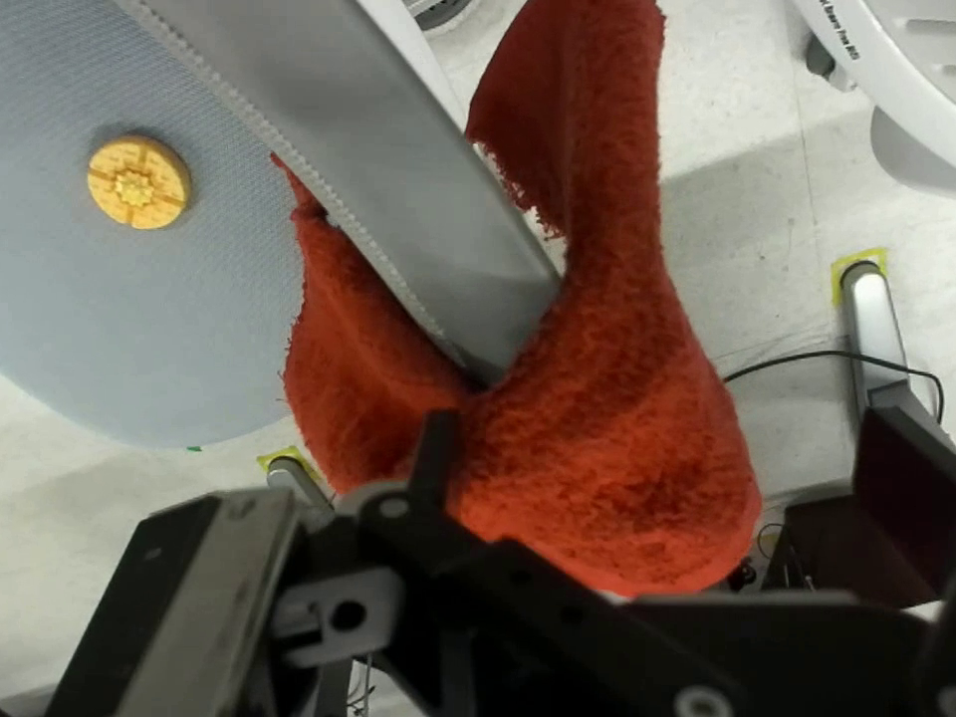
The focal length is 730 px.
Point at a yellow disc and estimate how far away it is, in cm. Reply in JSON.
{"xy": [137, 172], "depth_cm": 57.6}
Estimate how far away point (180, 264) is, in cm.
63.8
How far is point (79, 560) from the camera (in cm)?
151.8
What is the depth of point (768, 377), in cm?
131.2
